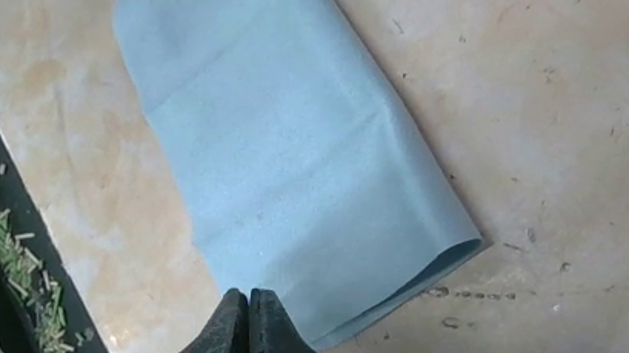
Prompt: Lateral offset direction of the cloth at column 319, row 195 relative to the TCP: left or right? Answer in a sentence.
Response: In the photo, the cloth at column 319, row 195 is found to the right of the gripper.

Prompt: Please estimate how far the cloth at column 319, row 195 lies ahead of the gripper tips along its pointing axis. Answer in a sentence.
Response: Along the gripper's pointing direction, the cloth at column 319, row 195 lies ahead of the fingertips by 1.1 inches.

